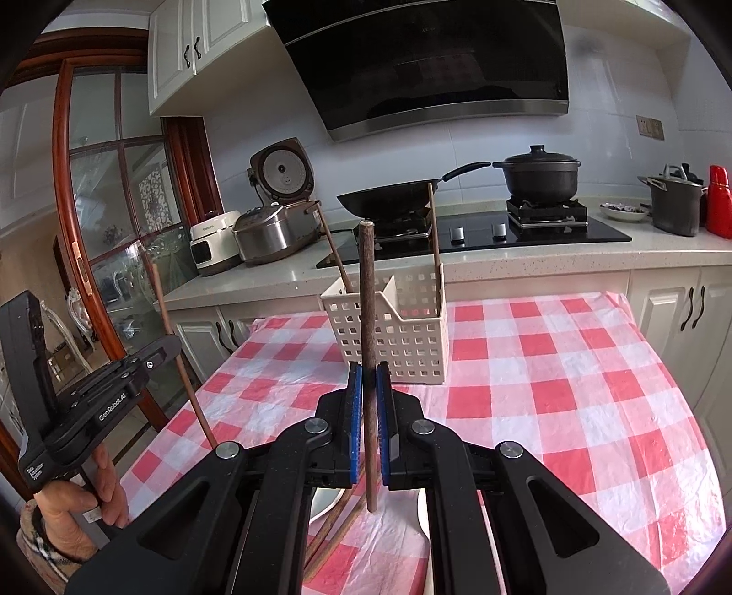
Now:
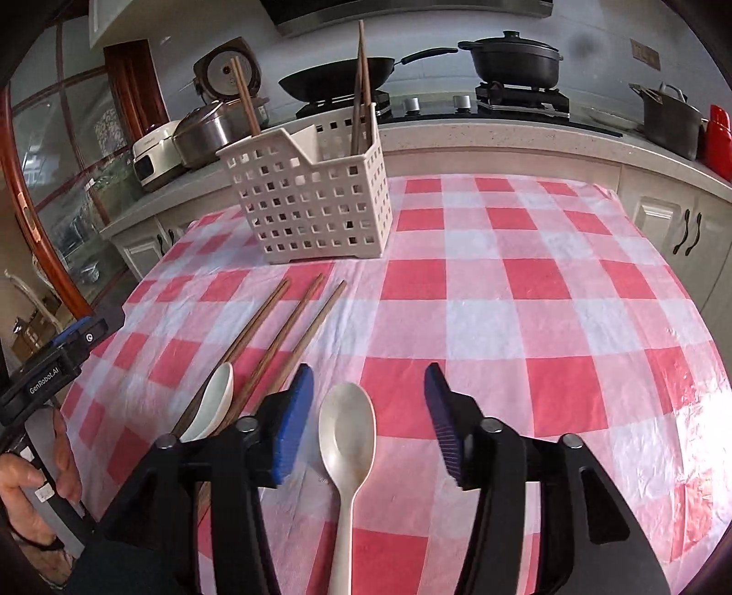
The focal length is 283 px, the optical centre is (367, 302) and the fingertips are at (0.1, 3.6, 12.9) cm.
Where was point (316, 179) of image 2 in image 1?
[403, 330]
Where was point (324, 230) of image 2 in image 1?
[403, 365]
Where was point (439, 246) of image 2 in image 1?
[485, 375]
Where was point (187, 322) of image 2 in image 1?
[283, 424]
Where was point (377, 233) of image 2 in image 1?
[443, 368]
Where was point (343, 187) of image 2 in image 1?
[422, 337]
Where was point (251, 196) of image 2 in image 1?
[347, 334]
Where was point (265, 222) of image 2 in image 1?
[355, 354]
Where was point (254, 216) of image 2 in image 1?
[346, 348]
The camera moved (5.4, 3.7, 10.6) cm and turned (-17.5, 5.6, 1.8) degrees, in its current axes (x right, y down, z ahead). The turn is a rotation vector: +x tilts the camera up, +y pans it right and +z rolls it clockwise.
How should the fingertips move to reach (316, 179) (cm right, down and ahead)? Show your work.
Match in image 1: (403, 330)
Lens distortion: too large to triangulate
Depth by eye ~ 23.3 cm
Right of the camera ~ -4.5 cm
Down from the camera ~ -11.0 cm
From the fingertips = (right, down, depth) - fingertips = (-4.5, -11.0, 23.3) - (0.1, 3.6, 12.9) = (-4.6, -14.6, 10.4) cm
Between the fingers? no
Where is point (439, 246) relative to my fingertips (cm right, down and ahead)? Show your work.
Match in image 1: (485, 375)
Lens distortion: too large to triangulate
Depth by eye ~ 27.9 cm
Right of the camera ~ 7.3 cm
Down from the camera ~ -5.7 cm
From the fingertips = (right, down, depth) - fingertips = (7.3, -5.7, 27.9) - (0.1, 3.6, 12.9) = (7.2, -9.3, 15.0) cm
Between the fingers? no
